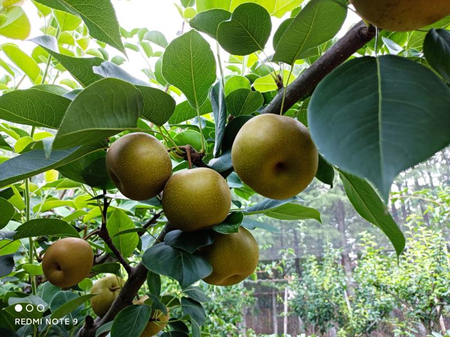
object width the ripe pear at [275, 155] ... 8 cm
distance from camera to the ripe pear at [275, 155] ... 44 cm
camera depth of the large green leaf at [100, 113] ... 41 cm
